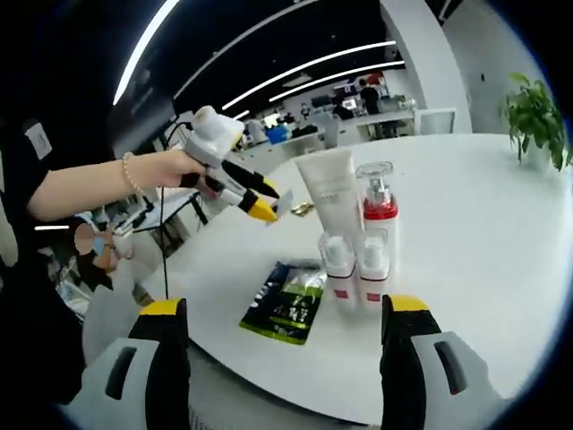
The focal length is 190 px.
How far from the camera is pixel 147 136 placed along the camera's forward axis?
0.606 m

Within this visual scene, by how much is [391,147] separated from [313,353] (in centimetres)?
89.9

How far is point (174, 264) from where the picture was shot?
0.537 m

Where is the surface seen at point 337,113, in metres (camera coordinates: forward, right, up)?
(3.927, 1.279, 2.462)

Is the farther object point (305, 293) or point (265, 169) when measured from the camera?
point (265, 169)

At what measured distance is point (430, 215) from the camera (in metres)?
0.298

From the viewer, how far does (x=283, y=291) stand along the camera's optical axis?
0.295 meters

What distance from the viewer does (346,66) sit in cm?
366.9

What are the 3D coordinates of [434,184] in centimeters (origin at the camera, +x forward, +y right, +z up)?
(37.7, 39.7, 8.5)

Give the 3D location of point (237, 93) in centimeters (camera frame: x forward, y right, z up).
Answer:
(415.0, -120.2, 324.1)

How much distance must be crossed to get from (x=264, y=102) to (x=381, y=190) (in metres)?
5.825

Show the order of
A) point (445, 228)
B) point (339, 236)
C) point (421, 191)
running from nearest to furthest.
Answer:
1. point (339, 236)
2. point (445, 228)
3. point (421, 191)

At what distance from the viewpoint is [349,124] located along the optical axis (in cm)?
237.1

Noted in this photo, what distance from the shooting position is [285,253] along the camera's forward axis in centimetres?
39.0

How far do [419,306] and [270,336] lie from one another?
8.49 inches

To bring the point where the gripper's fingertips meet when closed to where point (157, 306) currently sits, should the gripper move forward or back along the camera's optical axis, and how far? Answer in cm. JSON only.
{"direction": "back", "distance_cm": 4.7}

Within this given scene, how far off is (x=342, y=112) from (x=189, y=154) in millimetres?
4590

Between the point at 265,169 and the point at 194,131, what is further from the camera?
the point at 265,169

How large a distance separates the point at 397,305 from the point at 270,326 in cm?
21.2

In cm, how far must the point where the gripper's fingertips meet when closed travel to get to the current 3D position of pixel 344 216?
11.0

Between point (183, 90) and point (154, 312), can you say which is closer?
point (154, 312)

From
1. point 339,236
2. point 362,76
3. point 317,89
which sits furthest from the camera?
point 317,89

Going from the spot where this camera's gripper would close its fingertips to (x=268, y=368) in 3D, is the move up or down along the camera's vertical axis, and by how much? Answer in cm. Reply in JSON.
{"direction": "down", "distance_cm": 13.7}

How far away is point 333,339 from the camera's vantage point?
0.192 m

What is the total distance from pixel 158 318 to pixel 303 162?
0.188 metres

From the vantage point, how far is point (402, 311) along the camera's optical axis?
7.3 cm

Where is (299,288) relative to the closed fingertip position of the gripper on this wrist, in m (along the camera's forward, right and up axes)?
(0.161, 0.014, -0.059)
